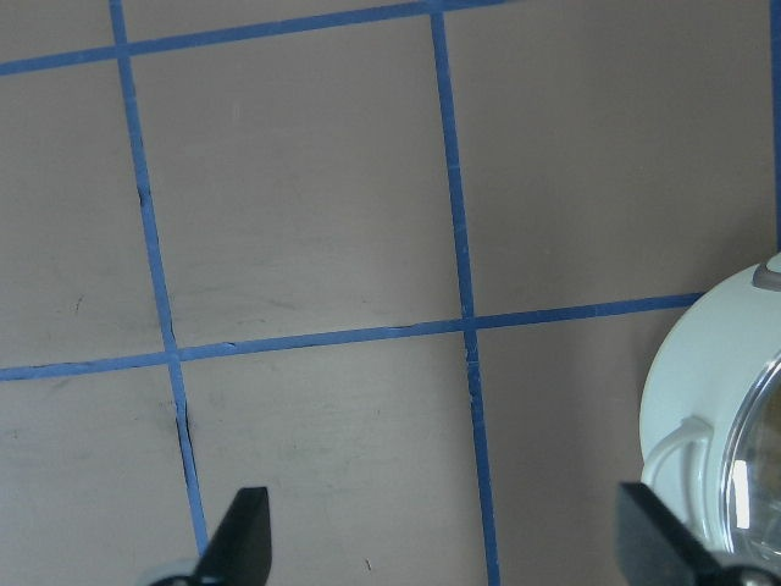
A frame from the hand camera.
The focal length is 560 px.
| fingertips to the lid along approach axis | 19.2 centimeters |
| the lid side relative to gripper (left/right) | right |
